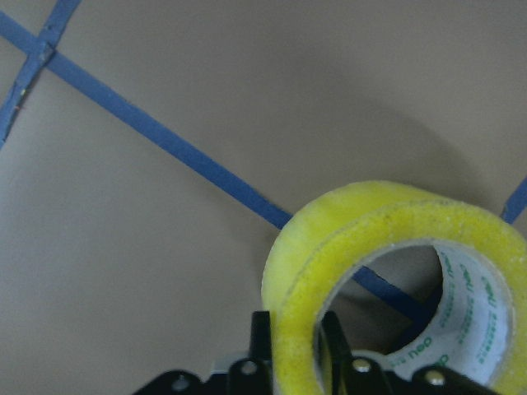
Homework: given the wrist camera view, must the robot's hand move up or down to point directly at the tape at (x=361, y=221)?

Up

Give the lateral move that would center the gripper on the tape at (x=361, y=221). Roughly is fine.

Right by 2 cm

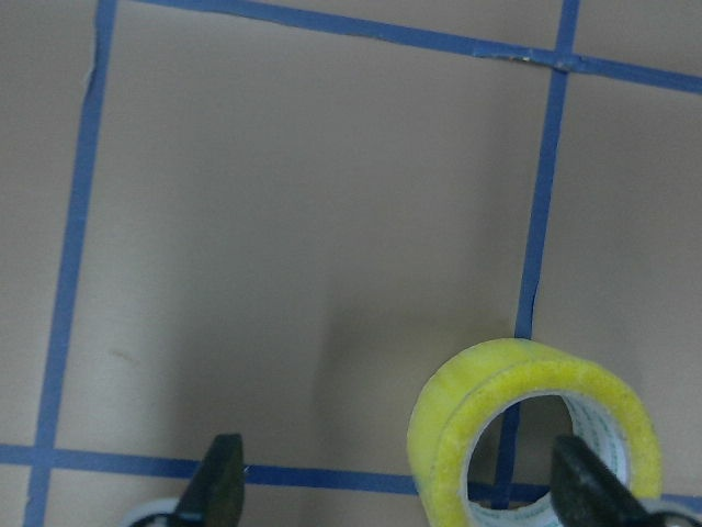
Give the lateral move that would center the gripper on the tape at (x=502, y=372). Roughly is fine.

Right by 5 cm

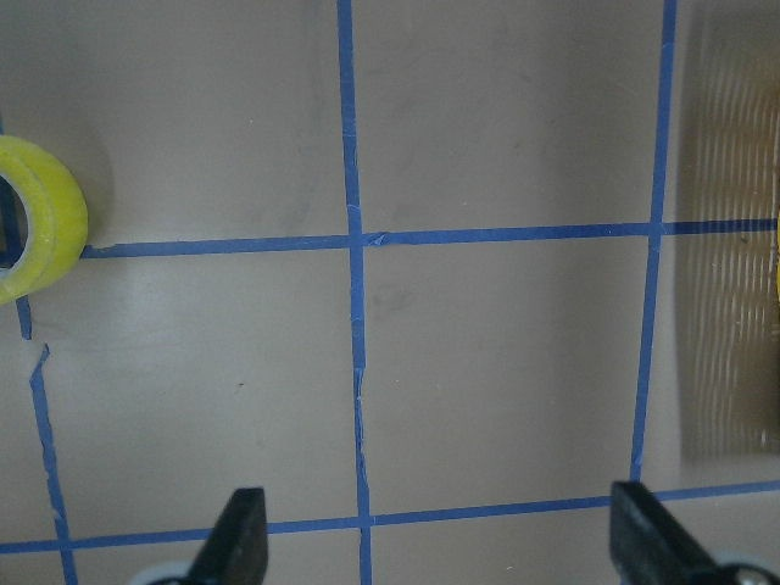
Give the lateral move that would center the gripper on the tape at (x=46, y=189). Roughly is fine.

Left by 23 cm

